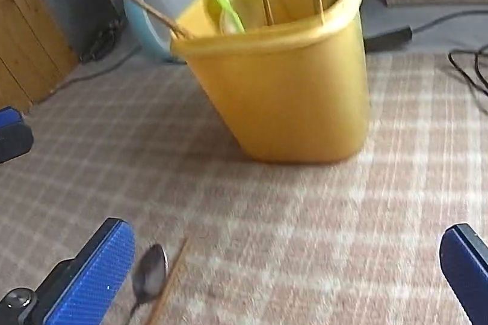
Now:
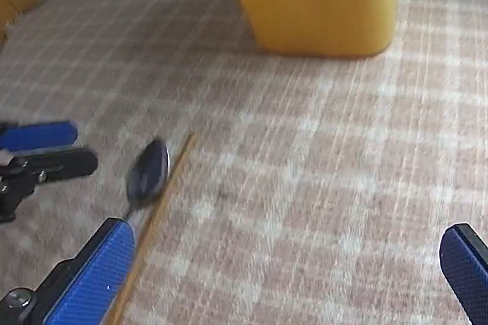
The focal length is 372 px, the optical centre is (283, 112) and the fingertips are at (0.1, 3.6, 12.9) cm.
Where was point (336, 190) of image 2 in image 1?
[306, 290]
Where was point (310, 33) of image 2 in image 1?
[286, 145]
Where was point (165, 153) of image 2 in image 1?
[164, 255]
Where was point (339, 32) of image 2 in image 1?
[312, 143]
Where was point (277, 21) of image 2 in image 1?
[255, 136]
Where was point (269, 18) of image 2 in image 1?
[249, 134]
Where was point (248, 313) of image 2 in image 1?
out of view
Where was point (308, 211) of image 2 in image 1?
[282, 309]
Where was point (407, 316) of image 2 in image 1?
out of view
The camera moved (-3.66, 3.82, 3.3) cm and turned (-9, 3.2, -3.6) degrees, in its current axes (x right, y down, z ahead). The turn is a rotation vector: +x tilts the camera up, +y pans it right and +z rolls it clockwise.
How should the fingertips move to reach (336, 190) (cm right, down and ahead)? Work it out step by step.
Match in image 1: (306, 290)
Lens distortion: noticeable, but triangulation still works here
Without the rotation = (306, 290) rotated by (9, -3.2, 3.6) degrees = (276, 223)
Shift in x = 276 - 336 = -60 px
Pixels from centre = 276 - 283 = -7 px
Depth = (focal length · move right - pixels from centre · move ahead) / shift = (372 · (-3.66) - (-7) · 3.3) / (-60) = (-1361.52 - (-23.1)) / (-60) = -1338.42 / (-60) = 22.3 cm
Right of the camera ≈ 3.3 cm
Down from the camera ≈ 4.8 cm
Offset = (right, down, depth) - fingertips = (3.3, 4.8, 22.3) - (0.1, 3.6, 12.9) = (3.2, 1.2, 9.4) cm
If I closed now, would that point be between the fingertips? no
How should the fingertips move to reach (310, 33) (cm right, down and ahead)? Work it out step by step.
Match in image 1: (286, 145)
Lens distortion: small
Without the rotation = (286, 145) rotated by (9, -3.2, 3.6) degrees = (265, 86)
Shift in y = 86 - 33 = 53 px
Pixels from centre = 86 - 112 = -26 px
Depth = (focal length · move down - pixels from centre · move ahead) / shift = (372 · 3.82 - (-26) · 3.3) / 53 = (1421.04 - (-85.8)) / 53 = 1506.84 / 53 = 28.4 cm
Right of the camera ≈ 2.1 cm
Down from the camera ≈ -6.2 cm
Offset = (right, down, depth) - fingertips = (2.1, -6.2, 28.4) - (0.1, 3.6, 12.9) = (2.0, -9.8, 15.5) cm
If I closed now, would that point be between the fingertips? no
